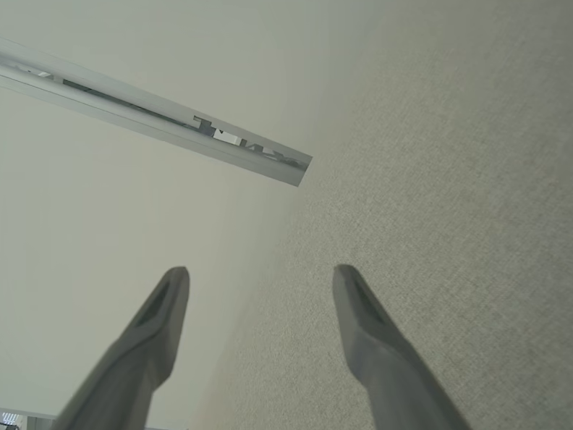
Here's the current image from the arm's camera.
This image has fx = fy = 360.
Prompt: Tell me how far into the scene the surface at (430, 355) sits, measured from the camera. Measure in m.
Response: Looks like 0.172 metres.

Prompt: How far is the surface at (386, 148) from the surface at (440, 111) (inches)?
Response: Somewhere around 1.9 inches.

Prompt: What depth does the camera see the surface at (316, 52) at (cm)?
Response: Close to 66.0 centimetres.

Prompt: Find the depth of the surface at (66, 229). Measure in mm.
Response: Around 728 millimetres.

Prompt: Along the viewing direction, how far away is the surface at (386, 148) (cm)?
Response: Depth: 26.6 centimetres.

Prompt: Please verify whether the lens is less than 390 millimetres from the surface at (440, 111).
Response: Yes

